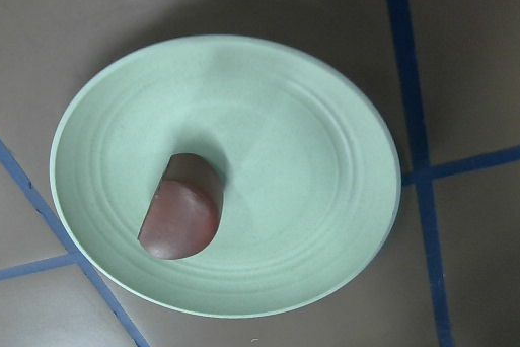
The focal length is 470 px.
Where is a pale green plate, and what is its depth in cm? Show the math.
Position in the image: (301, 146)
Opposite edges: (51, 176), (399, 176)
Apparent span = 399 - 51 = 348 px
Actual span: about 19.1 cm
Depth = focal length * actual span / apparent span = 470 * 19.1 / 348 = 25.8 cm
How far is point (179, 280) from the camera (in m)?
0.328
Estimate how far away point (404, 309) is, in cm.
35.2
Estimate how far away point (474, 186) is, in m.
0.282
